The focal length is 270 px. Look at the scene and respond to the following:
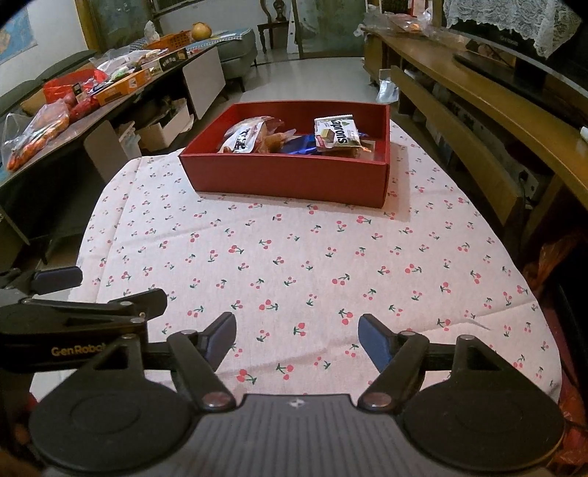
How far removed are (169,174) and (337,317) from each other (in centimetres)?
39.4

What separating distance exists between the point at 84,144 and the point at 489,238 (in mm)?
754

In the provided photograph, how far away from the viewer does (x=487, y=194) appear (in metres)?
0.337

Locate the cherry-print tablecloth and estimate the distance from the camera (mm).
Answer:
(294, 250), 308 mm

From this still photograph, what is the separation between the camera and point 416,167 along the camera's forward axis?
382mm

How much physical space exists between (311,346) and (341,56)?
275.6 centimetres

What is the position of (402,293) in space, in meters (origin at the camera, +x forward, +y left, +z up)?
(0.259, -0.106, -0.038)

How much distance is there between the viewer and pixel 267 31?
8.556 ft

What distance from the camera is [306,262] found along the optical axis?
0.295 metres

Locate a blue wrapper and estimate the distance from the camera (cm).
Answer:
[300,145], 39.3 cm

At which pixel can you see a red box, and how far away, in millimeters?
(287, 176), 332 millimeters

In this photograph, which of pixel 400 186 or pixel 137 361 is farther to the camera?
pixel 400 186

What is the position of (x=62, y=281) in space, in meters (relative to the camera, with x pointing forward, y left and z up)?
(0.167, 0.196, -0.021)

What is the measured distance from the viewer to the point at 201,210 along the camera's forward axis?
0.368 meters

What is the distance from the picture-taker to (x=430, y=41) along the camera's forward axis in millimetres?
719

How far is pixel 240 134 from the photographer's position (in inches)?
14.76

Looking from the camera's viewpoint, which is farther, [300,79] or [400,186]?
[300,79]

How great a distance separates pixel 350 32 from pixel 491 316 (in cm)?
277.7

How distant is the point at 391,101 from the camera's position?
86.2 centimetres

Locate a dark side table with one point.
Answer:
[74, 121]

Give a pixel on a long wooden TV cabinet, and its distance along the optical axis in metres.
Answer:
[496,103], 0.288 metres
